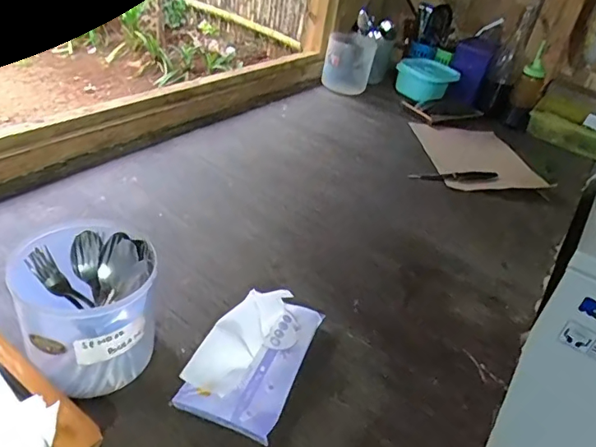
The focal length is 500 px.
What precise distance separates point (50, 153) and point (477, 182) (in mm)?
867

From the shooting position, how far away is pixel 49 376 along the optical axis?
1.679ft

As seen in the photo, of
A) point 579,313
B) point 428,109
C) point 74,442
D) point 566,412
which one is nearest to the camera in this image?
point 74,442

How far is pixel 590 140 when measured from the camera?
4.173ft

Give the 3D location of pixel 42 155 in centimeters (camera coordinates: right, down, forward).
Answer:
(-43.5, -11.5, 84.3)

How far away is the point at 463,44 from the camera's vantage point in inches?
61.83

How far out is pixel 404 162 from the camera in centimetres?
111.2

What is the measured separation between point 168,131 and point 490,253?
70.3 centimetres

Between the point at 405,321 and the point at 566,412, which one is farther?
the point at 566,412

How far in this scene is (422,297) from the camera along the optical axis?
0.76 metres

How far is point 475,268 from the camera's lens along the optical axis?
0.85 m

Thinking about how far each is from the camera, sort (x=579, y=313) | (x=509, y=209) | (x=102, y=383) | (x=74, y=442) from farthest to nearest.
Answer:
(x=579, y=313) > (x=509, y=209) > (x=102, y=383) > (x=74, y=442)

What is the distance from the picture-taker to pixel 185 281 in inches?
27.56

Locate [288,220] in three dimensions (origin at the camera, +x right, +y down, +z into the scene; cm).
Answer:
(-1.7, -0.5, 85.1)

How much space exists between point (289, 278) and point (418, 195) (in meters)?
0.41

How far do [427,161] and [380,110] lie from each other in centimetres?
29.8

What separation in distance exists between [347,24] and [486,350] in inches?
46.40

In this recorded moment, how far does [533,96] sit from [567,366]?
71.3cm

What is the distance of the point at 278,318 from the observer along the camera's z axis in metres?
0.62

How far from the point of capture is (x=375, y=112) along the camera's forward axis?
1.36 meters

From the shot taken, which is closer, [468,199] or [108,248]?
[108,248]

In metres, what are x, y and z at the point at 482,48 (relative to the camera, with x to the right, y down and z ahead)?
(0.554, -0.525, 1.482)

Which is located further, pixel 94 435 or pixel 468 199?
pixel 468 199
